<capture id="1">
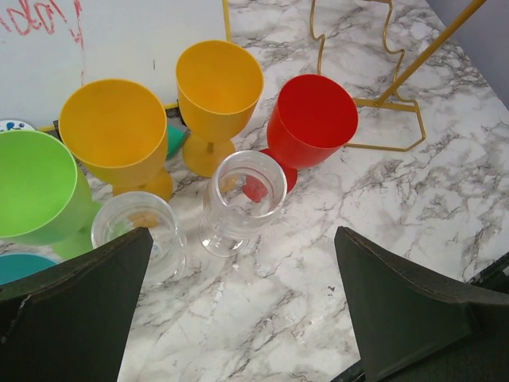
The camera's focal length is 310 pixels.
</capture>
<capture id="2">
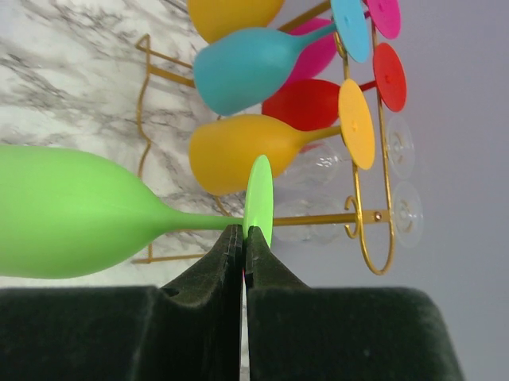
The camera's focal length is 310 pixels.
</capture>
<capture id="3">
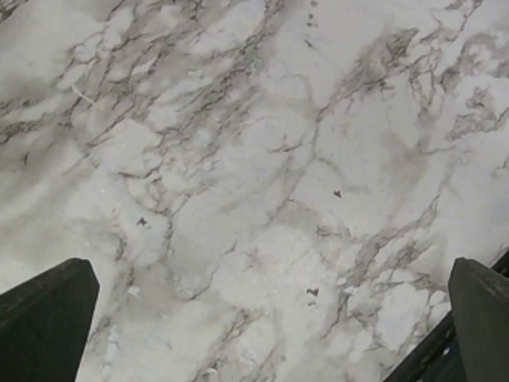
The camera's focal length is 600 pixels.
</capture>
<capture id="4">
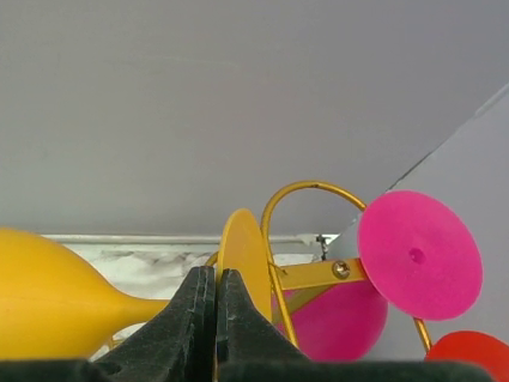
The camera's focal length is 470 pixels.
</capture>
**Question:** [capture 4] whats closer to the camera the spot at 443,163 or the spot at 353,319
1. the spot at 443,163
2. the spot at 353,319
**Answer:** 2. the spot at 353,319

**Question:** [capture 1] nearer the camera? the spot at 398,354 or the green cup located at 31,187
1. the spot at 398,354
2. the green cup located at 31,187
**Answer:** 1. the spot at 398,354

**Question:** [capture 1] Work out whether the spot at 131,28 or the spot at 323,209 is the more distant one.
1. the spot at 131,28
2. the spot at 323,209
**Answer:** 2. the spot at 323,209

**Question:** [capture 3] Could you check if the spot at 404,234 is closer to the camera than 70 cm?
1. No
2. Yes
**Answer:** 2. Yes

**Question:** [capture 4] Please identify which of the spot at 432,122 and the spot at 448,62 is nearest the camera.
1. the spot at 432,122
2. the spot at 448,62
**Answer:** 2. the spot at 448,62

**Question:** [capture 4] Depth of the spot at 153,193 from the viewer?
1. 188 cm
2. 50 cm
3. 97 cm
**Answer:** 2. 50 cm

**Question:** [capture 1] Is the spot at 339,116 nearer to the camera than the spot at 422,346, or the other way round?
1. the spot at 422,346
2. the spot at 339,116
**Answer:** 1. the spot at 422,346

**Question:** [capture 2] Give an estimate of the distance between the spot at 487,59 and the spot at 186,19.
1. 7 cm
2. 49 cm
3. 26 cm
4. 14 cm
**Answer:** 2. 49 cm

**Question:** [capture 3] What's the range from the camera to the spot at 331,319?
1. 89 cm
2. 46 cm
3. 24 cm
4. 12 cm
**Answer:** 2. 46 cm

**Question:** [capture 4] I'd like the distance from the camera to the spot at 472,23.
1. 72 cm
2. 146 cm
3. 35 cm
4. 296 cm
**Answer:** 3. 35 cm

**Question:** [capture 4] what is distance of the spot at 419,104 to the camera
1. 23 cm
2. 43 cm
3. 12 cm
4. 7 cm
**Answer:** 2. 43 cm

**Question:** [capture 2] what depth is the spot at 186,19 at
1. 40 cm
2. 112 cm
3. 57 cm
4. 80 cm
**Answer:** 3. 57 cm

